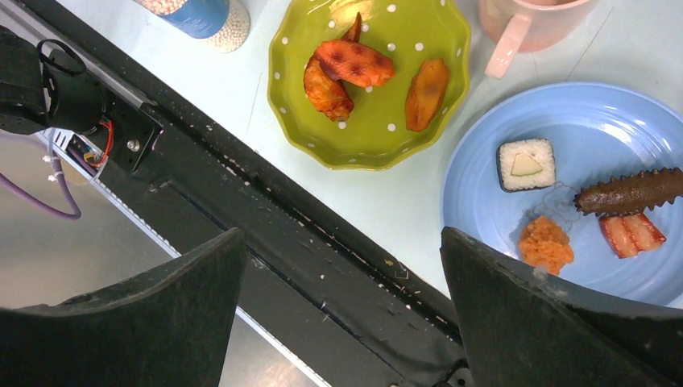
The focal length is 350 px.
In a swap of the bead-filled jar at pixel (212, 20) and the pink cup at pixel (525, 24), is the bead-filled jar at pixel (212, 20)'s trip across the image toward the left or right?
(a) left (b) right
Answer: b
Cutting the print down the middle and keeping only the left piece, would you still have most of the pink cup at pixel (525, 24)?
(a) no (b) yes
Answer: a
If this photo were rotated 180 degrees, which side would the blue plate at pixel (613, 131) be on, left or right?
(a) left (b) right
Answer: a
